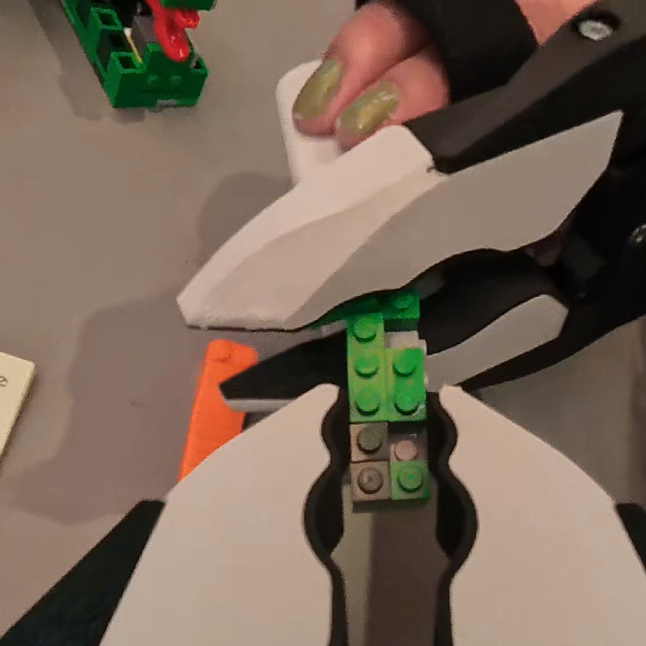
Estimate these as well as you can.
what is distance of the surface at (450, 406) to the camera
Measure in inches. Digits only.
4.5
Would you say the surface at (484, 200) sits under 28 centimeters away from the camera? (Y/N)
Y
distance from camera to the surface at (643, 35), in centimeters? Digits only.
11.8
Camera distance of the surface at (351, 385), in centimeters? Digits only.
13.2
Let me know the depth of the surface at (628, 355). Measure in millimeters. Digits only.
315
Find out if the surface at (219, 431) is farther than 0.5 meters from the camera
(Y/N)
N
